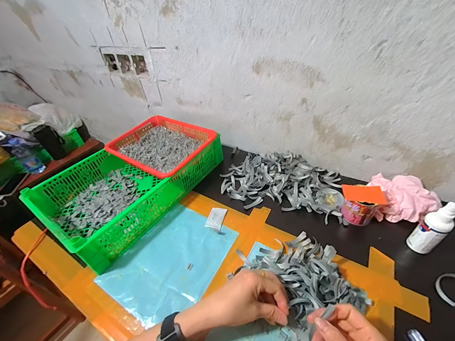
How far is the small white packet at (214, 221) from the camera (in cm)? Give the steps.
Endpoints: (225, 208), (217, 233)
Real size ≈ 6.5 cm
Apparent size = √((225 − 217)² + (233 − 208)²) = 26 px
Focal length ≈ 210 px
Distance = focal length × real size / apparent size = 210 × 6.5 / 26 = 52.5 cm
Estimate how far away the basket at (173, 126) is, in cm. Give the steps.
Endpoints: (104, 148), (216, 133)
Real size ≈ 36.1 cm
Apparent size = √((216 − 104)² + (148 − 133)²) = 113 px
Distance = focal length × real size / apparent size = 210 × 36.1 / 113 = 67.1 cm
